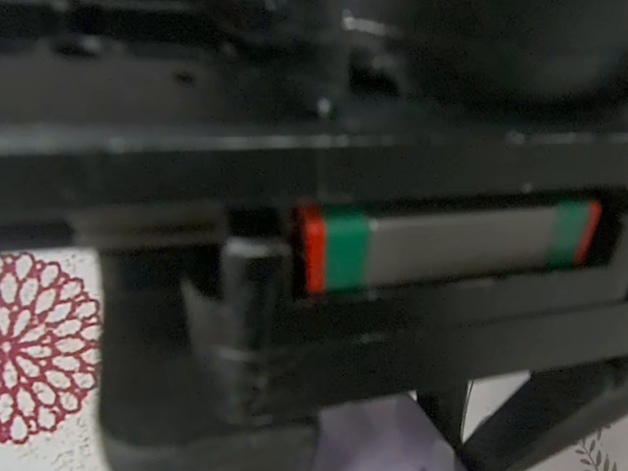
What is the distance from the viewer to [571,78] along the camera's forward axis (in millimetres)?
53

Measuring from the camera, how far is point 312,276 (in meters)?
0.054

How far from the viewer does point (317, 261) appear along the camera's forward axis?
0.173 feet

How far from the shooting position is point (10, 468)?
0.565 m

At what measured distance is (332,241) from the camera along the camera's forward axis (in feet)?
0.170

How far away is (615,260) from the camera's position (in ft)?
0.193

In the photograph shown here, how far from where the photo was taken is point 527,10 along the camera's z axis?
0.163 ft
